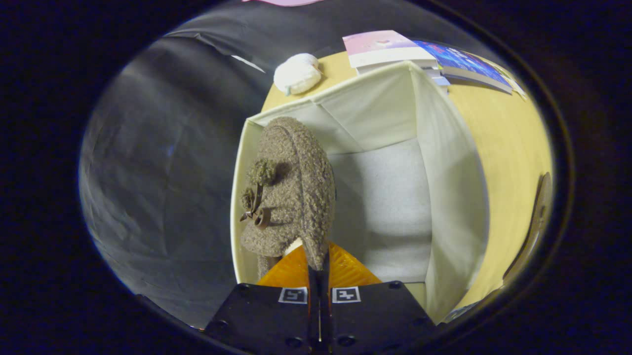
1. Identify whichever of pixel column 188, row 167 and pixel column 419, row 156 lies farther from the camera.
pixel column 188, row 167
2. Looking at this photo, what's the depth of pixel column 357, row 145, in inches?
8.5 inches
3. Tell me the distance between the camera and pixel column 258, row 117. (in inches)
6.1 inches
4. Which is the closer of the two, pixel column 376, row 113 or pixel column 223, row 230?
pixel column 376, row 113
5. i need the depth for pixel column 214, row 84
(in inches)
16.0 inches
